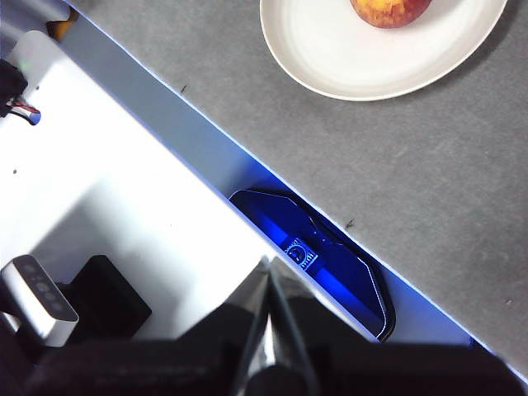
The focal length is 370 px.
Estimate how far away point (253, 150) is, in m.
0.354
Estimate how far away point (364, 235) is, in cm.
31.1
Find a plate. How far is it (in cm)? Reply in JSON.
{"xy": [343, 58], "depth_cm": 33.2}
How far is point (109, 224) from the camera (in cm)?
39.6
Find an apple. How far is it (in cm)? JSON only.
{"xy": [378, 12], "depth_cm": 28.4}
